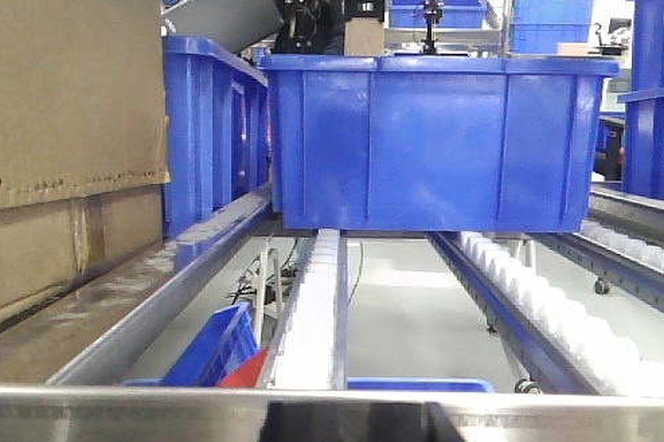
1. i need the depth for the large blue plastic crate
approximately 669 millimetres
2. Not the length, the width: how wide is the large blue plastic crate?
approximately 176 millimetres
